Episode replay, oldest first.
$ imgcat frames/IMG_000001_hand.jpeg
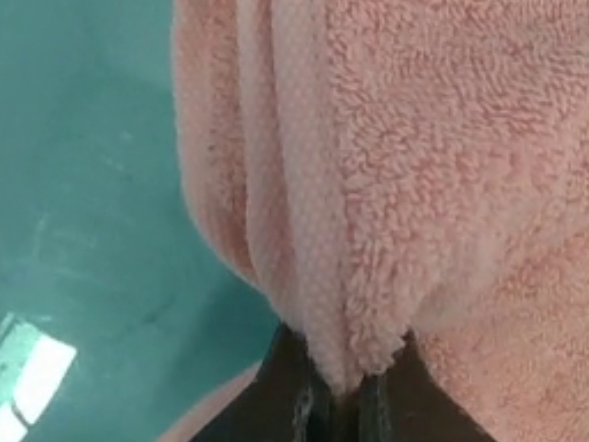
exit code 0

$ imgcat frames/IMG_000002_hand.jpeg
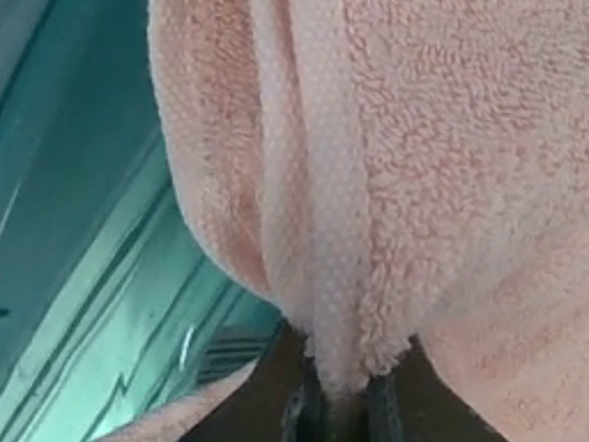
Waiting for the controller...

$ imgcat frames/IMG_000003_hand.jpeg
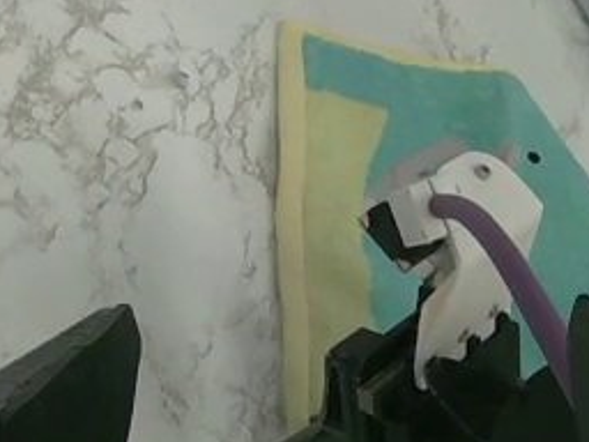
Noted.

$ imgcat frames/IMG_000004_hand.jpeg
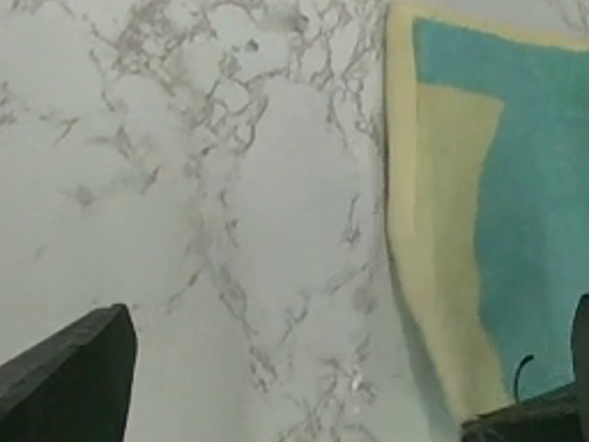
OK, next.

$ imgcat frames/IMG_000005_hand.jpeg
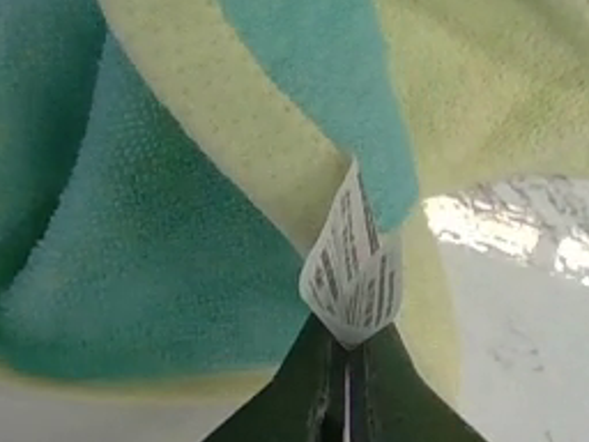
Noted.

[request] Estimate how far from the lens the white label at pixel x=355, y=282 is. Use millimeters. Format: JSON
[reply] {"result_mm": 131}
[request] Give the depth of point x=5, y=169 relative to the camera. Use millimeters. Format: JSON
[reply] {"result_mm": 170}
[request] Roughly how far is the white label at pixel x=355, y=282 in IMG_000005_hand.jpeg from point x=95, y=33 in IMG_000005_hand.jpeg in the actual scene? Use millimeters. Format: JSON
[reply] {"result_mm": 79}
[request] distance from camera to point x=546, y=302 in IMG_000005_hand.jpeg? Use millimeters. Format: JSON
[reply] {"result_mm": 214}
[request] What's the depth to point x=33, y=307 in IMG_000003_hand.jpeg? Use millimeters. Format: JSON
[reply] {"result_mm": 386}
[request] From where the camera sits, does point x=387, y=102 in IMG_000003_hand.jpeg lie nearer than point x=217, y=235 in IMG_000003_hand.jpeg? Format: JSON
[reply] {"result": false}
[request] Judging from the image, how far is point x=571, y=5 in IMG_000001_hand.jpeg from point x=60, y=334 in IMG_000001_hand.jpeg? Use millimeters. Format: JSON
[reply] {"result_mm": 176}
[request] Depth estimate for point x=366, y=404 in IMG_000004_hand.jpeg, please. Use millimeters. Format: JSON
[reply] {"result_mm": 402}
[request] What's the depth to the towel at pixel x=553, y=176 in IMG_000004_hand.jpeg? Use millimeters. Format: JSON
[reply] {"result_mm": 490}
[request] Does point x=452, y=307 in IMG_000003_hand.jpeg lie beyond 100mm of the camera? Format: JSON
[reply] {"result": true}
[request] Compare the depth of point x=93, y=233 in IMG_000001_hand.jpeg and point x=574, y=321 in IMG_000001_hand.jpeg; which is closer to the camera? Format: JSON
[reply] {"result": "point x=574, y=321 in IMG_000001_hand.jpeg"}
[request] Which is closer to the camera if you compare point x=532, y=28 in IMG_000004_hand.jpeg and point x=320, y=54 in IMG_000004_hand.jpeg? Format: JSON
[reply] {"result": "point x=320, y=54 in IMG_000004_hand.jpeg"}
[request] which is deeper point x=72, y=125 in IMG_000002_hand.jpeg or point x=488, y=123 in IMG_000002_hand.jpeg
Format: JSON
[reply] {"result": "point x=72, y=125 in IMG_000002_hand.jpeg"}
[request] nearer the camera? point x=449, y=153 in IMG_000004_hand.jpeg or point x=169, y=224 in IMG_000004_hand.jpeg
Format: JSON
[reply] {"result": "point x=169, y=224 in IMG_000004_hand.jpeg"}
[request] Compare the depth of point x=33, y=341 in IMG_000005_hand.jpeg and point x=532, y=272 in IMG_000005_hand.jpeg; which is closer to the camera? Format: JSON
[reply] {"result": "point x=33, y=341 in IMG_000005_hand.jpeg"}
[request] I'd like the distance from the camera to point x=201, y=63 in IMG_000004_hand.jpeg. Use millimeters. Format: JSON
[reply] {"result_mm": 398}
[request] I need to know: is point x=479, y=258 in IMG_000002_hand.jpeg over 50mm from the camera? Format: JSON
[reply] {"result": true}
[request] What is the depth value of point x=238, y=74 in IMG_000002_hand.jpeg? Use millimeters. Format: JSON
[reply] {"result_mm": 134}
